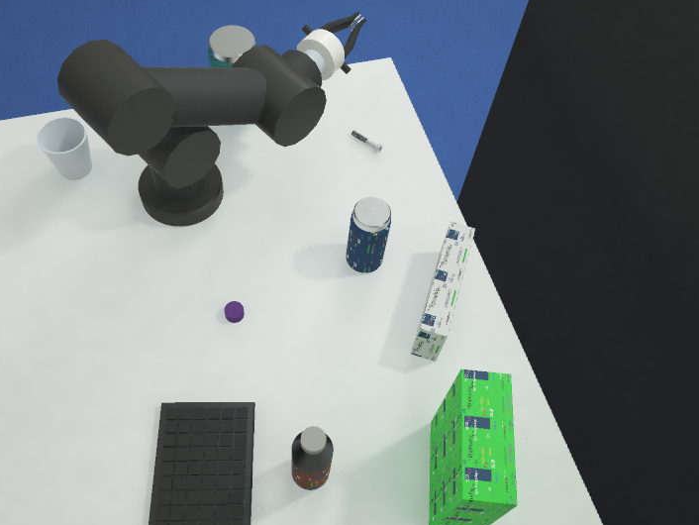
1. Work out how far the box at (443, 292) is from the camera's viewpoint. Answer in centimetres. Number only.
97.6
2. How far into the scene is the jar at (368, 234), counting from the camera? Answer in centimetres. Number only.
98.7
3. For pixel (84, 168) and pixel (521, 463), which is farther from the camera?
pixel (84, 168)
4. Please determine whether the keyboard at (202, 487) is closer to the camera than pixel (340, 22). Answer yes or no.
Yes.
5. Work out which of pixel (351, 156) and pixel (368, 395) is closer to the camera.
pixel (368, 395)
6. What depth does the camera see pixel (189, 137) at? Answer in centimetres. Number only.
96.0
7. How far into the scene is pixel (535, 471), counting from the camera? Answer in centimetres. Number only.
94.2
